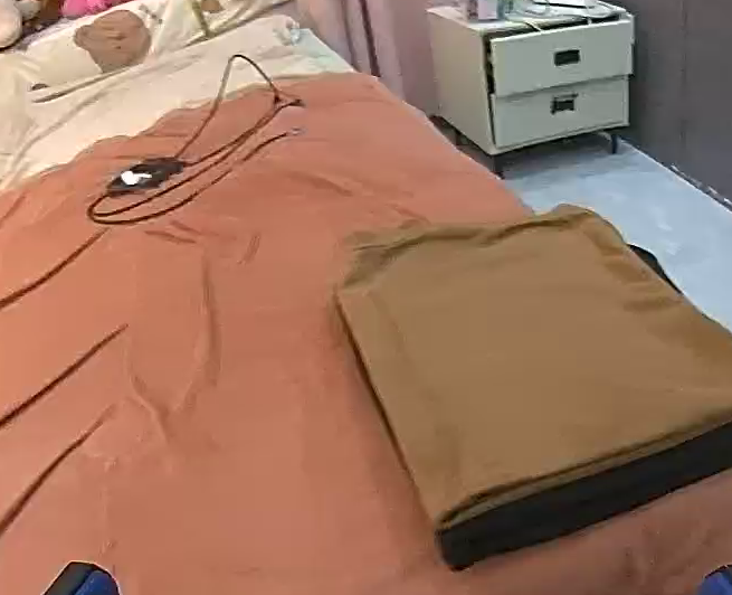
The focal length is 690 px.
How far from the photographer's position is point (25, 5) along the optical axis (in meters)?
1.838

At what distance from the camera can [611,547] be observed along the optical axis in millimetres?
474

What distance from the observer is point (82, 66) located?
182.2 centimetres

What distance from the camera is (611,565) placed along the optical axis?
47.2cm

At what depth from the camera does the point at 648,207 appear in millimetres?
1667

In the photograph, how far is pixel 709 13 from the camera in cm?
146.2

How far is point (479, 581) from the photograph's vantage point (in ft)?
1.540

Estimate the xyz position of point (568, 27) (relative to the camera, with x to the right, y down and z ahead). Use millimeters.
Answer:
(500, -691, 1648)

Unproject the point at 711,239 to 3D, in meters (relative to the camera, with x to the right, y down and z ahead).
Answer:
(0.805, -0.149, 1.519)

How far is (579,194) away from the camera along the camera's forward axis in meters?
1.756

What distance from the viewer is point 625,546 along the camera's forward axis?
476 millimetres

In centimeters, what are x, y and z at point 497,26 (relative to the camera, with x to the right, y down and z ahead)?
(32.1, -68.4, 166.2)
